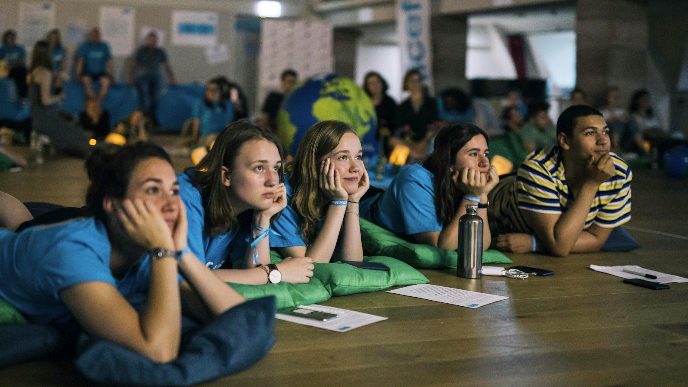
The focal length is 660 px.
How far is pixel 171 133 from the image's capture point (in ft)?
47.1

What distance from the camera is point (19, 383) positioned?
173cm

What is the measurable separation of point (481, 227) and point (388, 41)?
14.6 m

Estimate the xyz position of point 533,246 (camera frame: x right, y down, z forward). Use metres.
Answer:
(1.10, 0.30, 3.83)

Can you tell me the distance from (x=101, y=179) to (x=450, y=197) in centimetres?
192

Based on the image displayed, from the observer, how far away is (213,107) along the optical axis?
1045 cm

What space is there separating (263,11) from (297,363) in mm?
14349

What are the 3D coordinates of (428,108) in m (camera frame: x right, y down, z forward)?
(1.05, -1.06, 8.23)

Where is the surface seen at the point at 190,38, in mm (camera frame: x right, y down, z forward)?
(-3342, -3373, 14391)

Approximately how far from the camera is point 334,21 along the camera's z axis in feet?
51.6

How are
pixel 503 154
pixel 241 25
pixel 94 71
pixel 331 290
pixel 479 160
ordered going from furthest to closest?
pixel 241 25
pixel 94 71
pixel 503 154
pixel 479 160
pixel 331 290

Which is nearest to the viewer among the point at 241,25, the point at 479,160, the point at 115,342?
the point at 115,342

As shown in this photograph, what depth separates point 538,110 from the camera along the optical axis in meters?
8.41

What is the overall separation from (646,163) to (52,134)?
868 centimetres

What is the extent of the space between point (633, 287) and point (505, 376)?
1.48m

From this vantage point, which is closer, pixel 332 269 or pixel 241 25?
pixel 332 269

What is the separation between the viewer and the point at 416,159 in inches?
259

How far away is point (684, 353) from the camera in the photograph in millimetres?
2135

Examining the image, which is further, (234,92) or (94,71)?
(94,71)

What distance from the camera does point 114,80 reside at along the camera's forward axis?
13.7 meters

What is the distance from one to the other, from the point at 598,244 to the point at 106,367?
301 centimetres

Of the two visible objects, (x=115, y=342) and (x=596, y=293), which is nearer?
(x=115, y=342)

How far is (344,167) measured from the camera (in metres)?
2.88
